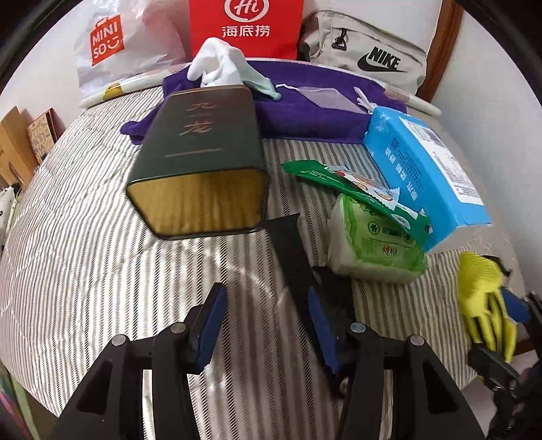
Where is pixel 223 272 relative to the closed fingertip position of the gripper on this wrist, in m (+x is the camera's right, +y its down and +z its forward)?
(-0.029, -0.010, 0.003)

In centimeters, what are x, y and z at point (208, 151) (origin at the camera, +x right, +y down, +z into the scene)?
(-3.0, -4.3, 9.8)

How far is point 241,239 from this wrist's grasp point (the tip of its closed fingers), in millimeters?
39

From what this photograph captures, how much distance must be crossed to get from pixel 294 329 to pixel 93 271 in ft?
0.521

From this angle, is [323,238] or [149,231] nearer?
[149,231]

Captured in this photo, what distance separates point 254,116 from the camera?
0.124 meters

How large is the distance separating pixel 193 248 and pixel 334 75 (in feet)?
1.270

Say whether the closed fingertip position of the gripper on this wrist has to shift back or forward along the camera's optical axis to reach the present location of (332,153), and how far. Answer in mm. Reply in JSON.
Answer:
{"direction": "forward", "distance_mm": 74}

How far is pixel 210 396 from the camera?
0.094 m

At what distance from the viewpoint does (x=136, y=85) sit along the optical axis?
261mm

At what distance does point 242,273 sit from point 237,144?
0.263 feet

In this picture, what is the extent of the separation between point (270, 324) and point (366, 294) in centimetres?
7.1

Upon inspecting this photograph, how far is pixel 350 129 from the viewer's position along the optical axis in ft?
0.658

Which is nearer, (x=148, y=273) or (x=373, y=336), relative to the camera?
(x=373, y=336)

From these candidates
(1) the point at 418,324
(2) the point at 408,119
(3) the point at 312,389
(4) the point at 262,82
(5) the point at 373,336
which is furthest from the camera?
(4) the point at 262,82

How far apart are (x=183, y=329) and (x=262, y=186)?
0.079m

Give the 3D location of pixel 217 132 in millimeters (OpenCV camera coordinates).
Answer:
(-29, -59, 107)

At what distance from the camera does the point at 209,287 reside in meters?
0.128

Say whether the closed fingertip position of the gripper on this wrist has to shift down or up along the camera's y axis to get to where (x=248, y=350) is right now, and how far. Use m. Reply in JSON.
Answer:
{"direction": "down", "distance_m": 0.035}

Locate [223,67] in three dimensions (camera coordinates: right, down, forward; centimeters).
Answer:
(-4.7, -17.5, 16.1)

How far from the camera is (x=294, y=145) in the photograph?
0.204 meters

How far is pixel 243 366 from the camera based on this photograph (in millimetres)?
107

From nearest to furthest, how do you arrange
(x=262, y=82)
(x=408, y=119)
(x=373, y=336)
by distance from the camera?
(x=373, y=336) → (x=408, y=119) → (x=262, y=82)

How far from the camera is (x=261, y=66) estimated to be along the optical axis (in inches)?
10.88

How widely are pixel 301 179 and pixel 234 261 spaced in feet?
0.313

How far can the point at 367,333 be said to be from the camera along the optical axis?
70mm
